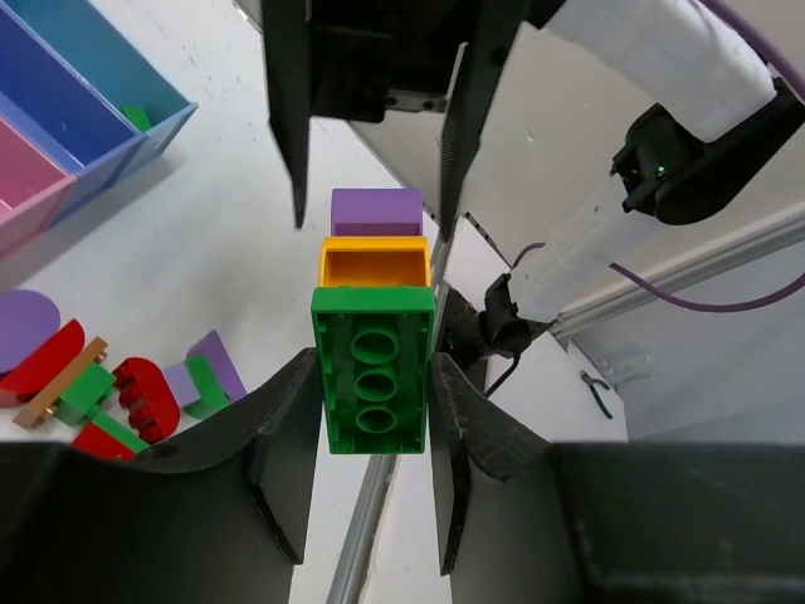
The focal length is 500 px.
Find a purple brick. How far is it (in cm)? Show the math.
Pixel: (365, 213)
Endpoints: (331, 212), (421, 212)
Apparent span = 421 − 331 = 90 px
Real span ≈ 3.1 cm
Distance = focal length × real span / apparent span = 500 × 3.1 / 90 = 17.2 cm
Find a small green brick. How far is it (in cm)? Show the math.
Pixel: (82, 399)
Endpoints: (71, 383), (99, 411)
Apparent span = √((99 − 71)² + (411 − 383)²) = 40 px
Real span ≈ 2.5 cm
Distance = focal length × real span / apparent span = 500 × 2.5 / 40 = 31.2 cm
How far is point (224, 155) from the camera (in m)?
0.546
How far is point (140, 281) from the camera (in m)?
0.413
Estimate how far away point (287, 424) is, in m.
0.098
